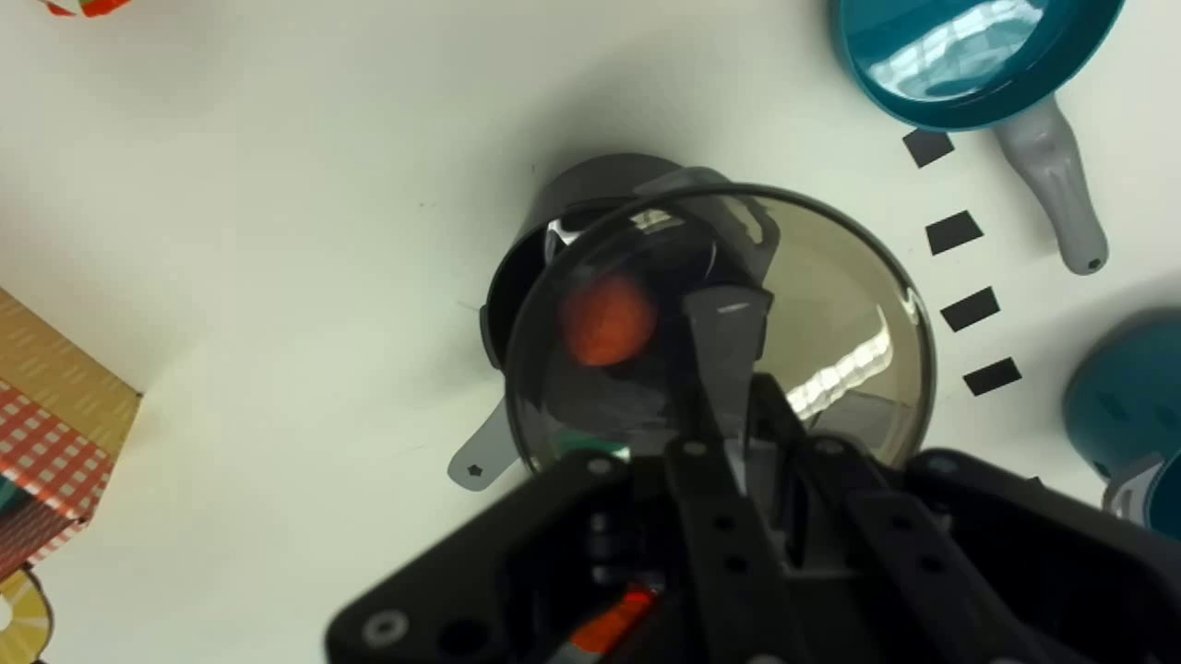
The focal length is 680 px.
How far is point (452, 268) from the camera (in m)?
0.366
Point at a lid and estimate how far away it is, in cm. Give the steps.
Position in the image: (723, 282)
Opposite edges: (514, 328), (926, 321)
Apparent size = √((926 − 514)² + (328 − 321)²) = 412 px
Actual size ≈ 10.7 cm
Distance = focal length × actual size ÷ apparent size = 680 × 10.7 ÷ 412 = 17.7 cm
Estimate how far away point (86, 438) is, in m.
0.350
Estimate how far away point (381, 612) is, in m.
0.087
